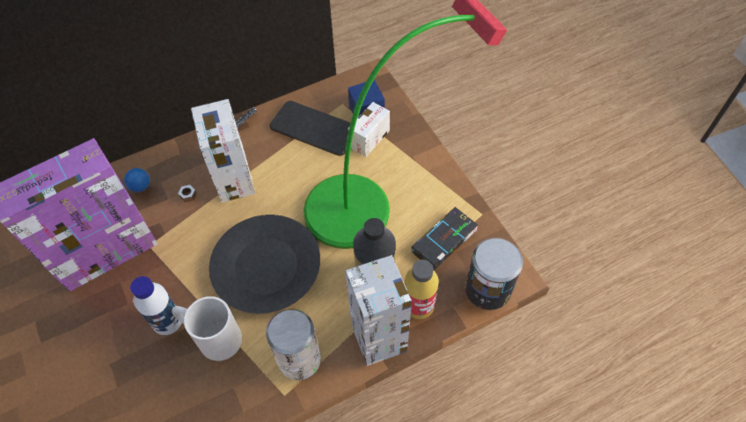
1. The can located at 294,344 and the box located at 223,150: which is further from the camera?
(A) the box
(B) the can
A
2. Measure how far the phone located at 311,127 and the can located at 294,344 are from each other.
(A) 218 cm
(B) 48 cm
(C) 102 cm
(D) 464 cm
B
3. Can you estimate how far point 200,102 is from the box located at 223,150?
(A) 91 cm
(B) 58 cm
B
4. Is point 289,315 more distant from the camera than 200 cm?
(A) Yes
(B) No
B
5. Estimate the distance between the camera and the phone located at 311,127.
(A) 205 cm
(B) 121 cm
B
6. Is the separation between point 200,102 and the camera under 80 cm?
(A) No
(B) Yes
A
7. In three-dimensional space, how far apart are point 338,177 and point 289,315?
(A) 68 cm
(B) 33 cm
B
